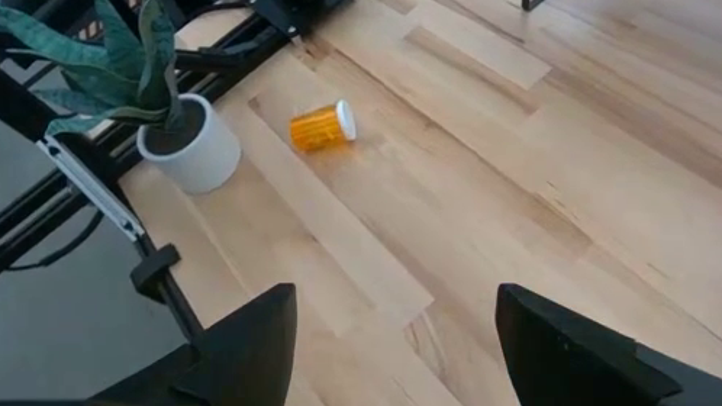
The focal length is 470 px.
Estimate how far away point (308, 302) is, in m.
0.470
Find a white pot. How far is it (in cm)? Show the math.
Location: (202, 164)
Endpoints: (162, 171), (223, 122)
Size in pixels = sqrt((223 - 162)**2 + (171 - 122)**2) = 78 px
Physical size ~ 8.9 cm
Depth = focal length * physical size / size in pixels = 470 * 8.9 / 78 = 53.6 cm
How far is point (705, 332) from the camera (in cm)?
36.5
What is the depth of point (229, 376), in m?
0.065
